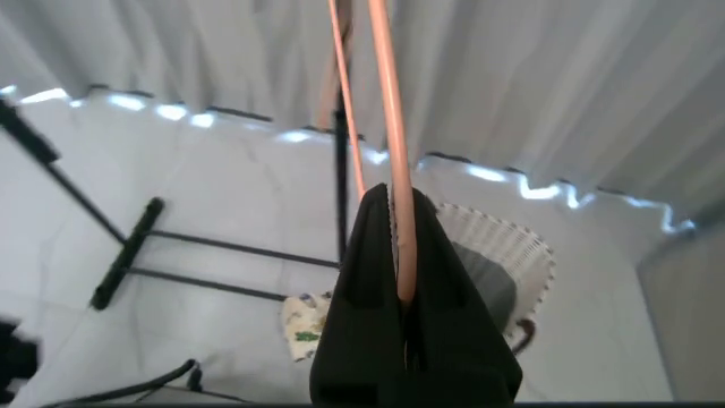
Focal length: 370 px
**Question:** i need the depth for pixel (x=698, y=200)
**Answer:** ~1.315 meters

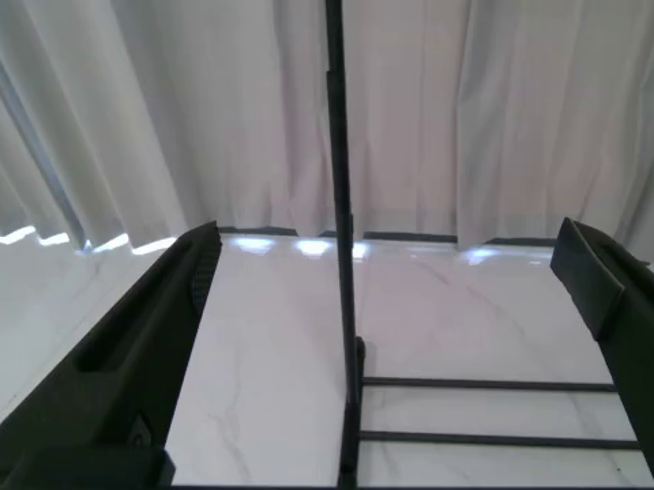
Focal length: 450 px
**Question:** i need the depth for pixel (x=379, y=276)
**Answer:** ~1.393 meters

